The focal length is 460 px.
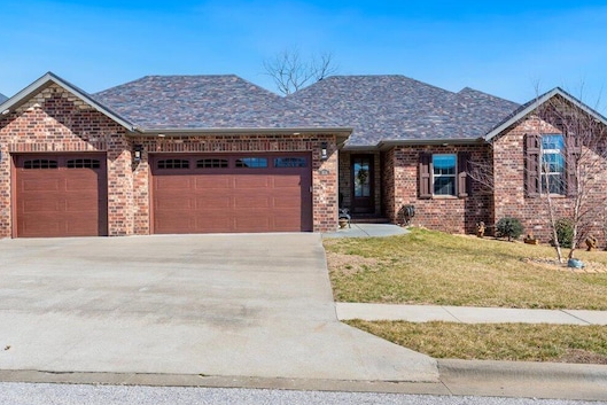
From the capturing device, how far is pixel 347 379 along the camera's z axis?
13.5ft

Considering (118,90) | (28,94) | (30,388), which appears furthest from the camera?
(118,90)

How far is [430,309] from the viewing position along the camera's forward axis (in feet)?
20.4

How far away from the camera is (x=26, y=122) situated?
13644 mm

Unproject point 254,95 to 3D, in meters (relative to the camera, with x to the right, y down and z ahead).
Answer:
(-1.71, -3.69, 16.14)

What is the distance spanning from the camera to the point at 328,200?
14.1 metres

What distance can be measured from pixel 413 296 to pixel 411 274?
149 cm

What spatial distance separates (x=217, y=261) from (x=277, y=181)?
202 inches

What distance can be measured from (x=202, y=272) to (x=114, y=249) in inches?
150

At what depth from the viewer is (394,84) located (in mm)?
21937

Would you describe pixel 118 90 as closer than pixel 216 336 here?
No

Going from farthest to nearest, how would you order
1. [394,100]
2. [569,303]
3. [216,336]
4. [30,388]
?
[394,100], [569,303], [216,336], [30,388]

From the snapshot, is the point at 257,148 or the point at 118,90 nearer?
the point at 257,148

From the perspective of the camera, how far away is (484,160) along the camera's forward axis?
16186mm

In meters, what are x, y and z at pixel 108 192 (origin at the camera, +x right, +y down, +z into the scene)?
(-5.72, -0.30, 13.62)

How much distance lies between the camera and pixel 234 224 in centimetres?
1412

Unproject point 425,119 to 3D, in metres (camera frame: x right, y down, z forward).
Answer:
(4.63, -3.14, 17.73)

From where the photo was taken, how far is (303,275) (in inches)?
320

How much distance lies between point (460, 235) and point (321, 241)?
227 inches

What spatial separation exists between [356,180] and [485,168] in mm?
4904

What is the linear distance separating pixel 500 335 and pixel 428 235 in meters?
8.76

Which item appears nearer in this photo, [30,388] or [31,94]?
[30,388]

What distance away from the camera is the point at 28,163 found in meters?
13.8
